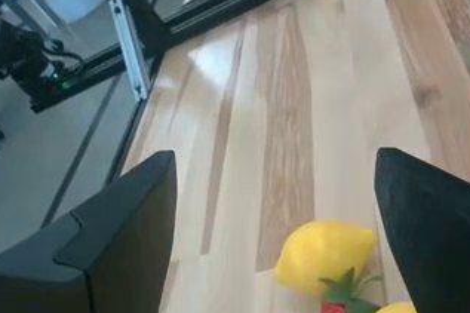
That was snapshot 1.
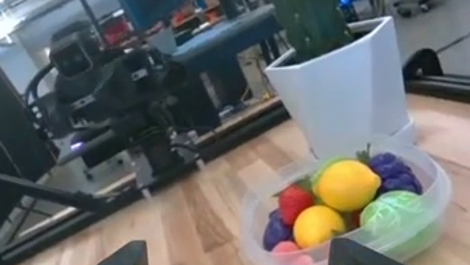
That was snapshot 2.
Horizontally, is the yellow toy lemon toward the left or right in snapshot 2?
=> Right.
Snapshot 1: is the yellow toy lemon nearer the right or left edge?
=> Right.
